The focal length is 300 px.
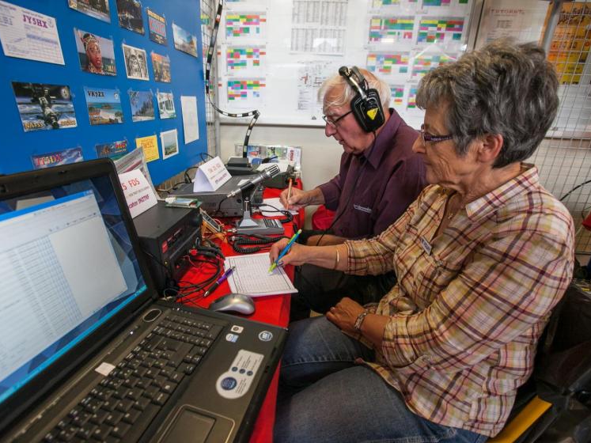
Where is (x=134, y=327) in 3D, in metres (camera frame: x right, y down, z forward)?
(-0.30, 0.20, 0.54)

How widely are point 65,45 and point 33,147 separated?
0.94 ft

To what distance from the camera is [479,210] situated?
0.68 meters

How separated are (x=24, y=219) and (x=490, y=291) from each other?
30.9 inches

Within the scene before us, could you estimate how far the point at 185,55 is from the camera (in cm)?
144

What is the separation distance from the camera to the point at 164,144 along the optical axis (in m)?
1.31

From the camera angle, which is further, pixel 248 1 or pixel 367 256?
pixel 248 1

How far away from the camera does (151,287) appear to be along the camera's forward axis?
0.61 m

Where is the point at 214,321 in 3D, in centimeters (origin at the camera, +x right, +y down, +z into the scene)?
(-16, 20, 58)

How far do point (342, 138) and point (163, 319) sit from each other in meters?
1.05

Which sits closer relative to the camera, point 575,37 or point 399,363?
point 399,363

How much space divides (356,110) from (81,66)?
927 mm

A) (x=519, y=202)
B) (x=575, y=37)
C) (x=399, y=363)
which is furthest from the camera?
(x=575, y=37)

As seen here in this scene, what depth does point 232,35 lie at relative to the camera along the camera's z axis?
6.62ft

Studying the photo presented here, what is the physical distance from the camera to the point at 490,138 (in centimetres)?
65

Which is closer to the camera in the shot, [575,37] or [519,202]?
[519,202]

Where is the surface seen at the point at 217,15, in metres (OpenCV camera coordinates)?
(-0.46, -1.20, 1.75)

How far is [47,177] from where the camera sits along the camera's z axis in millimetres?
410

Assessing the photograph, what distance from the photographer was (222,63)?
2.09 meters

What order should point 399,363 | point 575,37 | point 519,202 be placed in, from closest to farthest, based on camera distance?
1. point 519,202
2. point 399,363
3. point 575,37

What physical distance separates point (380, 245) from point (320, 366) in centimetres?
44

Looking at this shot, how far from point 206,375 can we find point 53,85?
31.2 inches

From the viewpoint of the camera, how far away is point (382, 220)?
3.82ft
